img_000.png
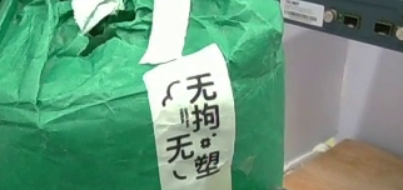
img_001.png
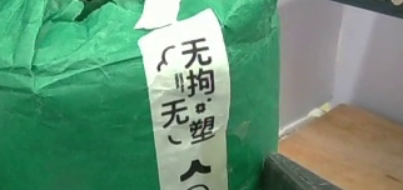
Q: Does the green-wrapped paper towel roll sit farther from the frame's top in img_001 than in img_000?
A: no
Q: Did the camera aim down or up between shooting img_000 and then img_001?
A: down
